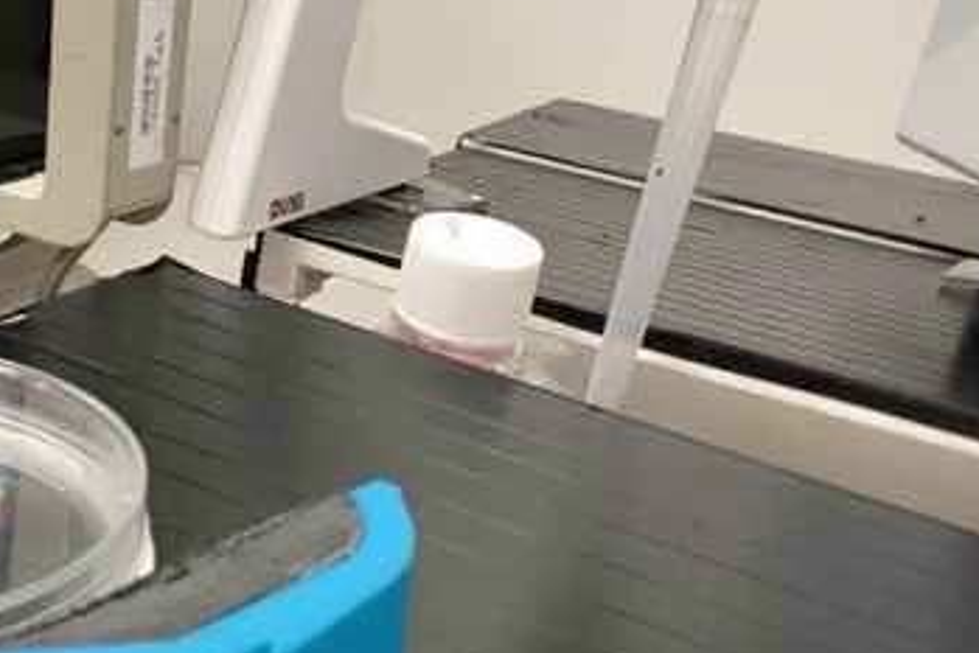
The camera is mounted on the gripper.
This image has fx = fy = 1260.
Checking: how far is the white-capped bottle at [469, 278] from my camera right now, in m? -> 0.345 m.
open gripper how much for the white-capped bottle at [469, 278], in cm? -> 3.9 cm.
